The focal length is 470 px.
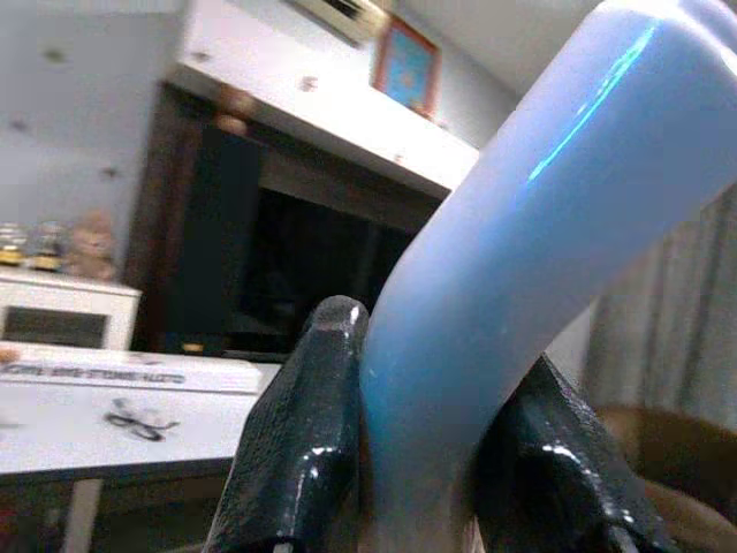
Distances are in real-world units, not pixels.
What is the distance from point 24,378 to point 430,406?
1.093 m

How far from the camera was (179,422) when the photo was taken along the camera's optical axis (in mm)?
847

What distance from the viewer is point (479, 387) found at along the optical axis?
2.35 inches

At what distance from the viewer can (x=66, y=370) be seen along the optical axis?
0.928 m

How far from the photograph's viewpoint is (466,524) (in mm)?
70

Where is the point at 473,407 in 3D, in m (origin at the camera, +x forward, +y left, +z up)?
(0.061, -0.014, -0.018)

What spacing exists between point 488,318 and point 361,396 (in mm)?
21

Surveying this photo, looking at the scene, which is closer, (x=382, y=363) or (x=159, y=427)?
(x=382, y=363)

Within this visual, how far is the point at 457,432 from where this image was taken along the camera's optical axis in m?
0.062

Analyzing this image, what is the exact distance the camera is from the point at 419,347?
6.0 centimetres

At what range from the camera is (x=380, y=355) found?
6.4 cm

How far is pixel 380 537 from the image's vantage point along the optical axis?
6.7cm

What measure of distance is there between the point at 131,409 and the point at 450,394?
95.8 centimetres

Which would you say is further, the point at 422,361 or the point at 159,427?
the point at 159,427

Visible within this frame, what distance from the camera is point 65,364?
3.077 ft

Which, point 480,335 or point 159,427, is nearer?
point 480,335

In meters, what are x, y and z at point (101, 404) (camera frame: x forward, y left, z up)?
(0.875, 0.500, -0.252)

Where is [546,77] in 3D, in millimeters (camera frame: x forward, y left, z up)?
(64, -25, 27)

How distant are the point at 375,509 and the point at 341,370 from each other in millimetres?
21
